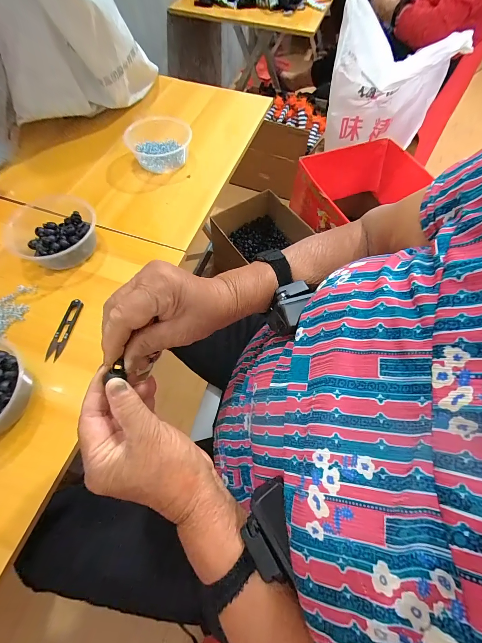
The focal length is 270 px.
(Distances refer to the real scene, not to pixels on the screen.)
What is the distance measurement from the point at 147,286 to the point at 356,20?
40.18 inches

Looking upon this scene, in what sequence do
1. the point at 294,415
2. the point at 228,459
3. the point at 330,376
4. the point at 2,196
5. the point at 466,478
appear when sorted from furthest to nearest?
the point at 2,196
the point at 228,459
the point at 294,415
the point at 330,376
the point at 466,478

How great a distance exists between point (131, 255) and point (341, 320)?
1.404 ft

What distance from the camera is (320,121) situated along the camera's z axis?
1.110 meters

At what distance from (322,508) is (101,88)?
34.14 inches

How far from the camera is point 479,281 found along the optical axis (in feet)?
0.469

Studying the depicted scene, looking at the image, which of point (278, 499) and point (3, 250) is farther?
point (3, 250)

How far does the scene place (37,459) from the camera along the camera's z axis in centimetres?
34.9

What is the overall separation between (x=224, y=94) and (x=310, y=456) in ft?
3.198

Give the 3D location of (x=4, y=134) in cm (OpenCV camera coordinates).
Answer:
(-51.4, -40.5, 59.2)

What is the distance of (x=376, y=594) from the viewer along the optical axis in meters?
0.132

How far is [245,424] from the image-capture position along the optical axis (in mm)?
281

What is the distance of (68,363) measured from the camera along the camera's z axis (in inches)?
16.01

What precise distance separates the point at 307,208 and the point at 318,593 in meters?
0.920

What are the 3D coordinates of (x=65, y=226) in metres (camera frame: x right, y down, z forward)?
(-0.323, -0.175, 0.501)

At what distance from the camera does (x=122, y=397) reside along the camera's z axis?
0.219m

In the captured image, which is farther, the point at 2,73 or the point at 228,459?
the point at 2,73

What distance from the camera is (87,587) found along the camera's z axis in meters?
0.341

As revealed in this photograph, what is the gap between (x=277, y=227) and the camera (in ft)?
3.389

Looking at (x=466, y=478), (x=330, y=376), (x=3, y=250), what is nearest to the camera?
(x=466, y=478)

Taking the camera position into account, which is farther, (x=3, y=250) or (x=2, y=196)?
(x=2, y=196)

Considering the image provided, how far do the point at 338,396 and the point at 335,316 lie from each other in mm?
62

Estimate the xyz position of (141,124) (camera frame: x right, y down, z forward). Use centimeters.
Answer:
(-21.6, -42.7, 59.1)
